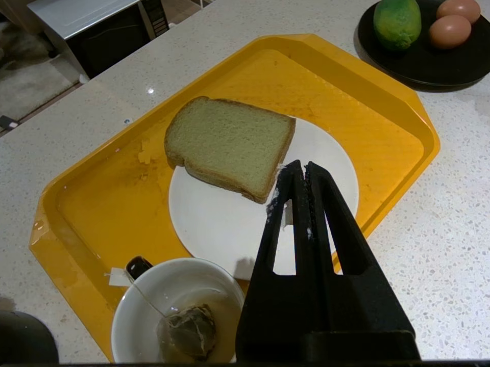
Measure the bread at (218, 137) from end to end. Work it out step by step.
Physical span ~ 13.3 cm
Opposite edges: (172, 119), (280, 162)
Span in pixels = sqrt((280 - 172)**2 + (162 - 119)**2) = 116 px
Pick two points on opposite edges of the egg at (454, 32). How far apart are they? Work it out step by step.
Physical span ~ 5.7 cm
Opposite edges: (429, 32), (470, 32)
Span in pixels = 470 - 429 = 41 px
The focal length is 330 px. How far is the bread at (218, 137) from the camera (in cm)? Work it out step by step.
Distance from the camera = focal length * physical span / span in pixels = 330 * 13.3 / 116 = 37.8 cm
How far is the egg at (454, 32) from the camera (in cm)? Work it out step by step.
Distance from the camera = focal length * physical span / span in pixels = 330 * 5.7 / 41 = 45.9 cm
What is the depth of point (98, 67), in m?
1.61
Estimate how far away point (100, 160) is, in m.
0.40
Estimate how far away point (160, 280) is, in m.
0.25
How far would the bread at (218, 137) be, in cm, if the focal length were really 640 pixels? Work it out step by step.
Distance from the camera = focal length * physical span / span in pixels = 640 * 13.3 / 116 = 73.4 cm
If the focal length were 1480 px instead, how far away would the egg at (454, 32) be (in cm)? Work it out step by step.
Distance from the camera = focal length * physical span / span in pixels = 1480 * 5.7 / 41 = 205.8 cm
